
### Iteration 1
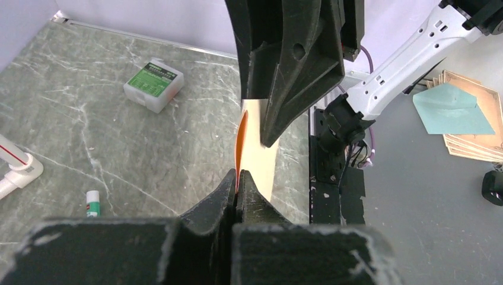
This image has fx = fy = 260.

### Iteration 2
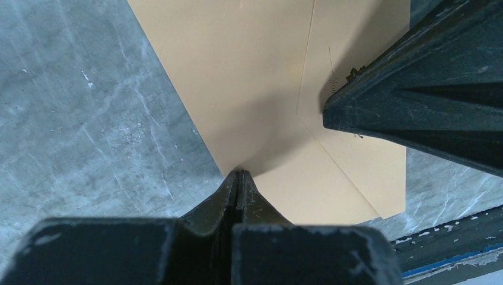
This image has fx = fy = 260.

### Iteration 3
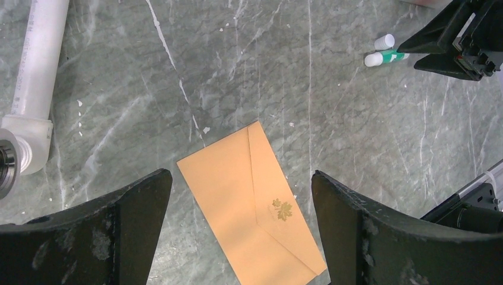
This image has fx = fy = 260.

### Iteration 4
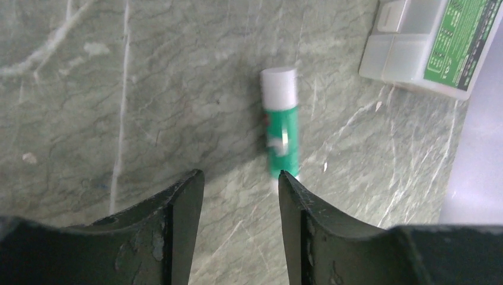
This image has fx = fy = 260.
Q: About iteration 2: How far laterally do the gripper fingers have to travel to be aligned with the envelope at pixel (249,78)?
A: 0.5 centimetres to the right or so.
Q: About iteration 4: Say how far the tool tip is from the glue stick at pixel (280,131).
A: 3.5 centimetres in a straight line.
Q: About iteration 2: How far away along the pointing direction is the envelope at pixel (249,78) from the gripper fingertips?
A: The envelope at pixel (249,78): 1.8 centimetres.
